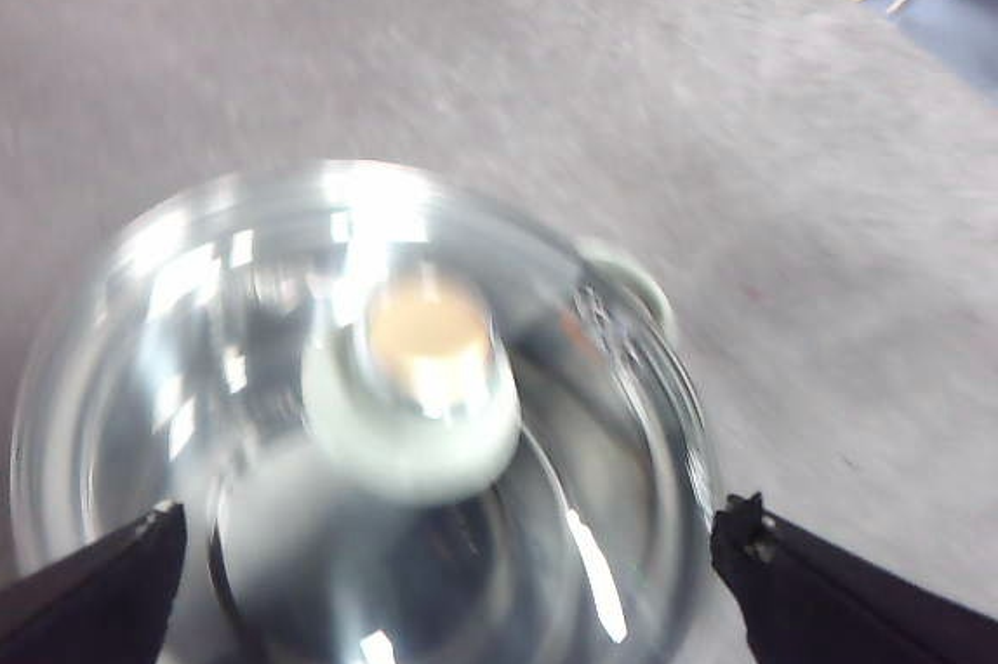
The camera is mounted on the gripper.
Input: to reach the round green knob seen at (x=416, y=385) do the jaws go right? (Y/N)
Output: N
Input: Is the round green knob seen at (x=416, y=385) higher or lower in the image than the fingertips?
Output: Higher.
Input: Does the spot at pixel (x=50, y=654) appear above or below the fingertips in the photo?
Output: Below.
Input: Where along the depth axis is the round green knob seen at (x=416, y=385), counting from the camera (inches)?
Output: Approximately 8.8 in.
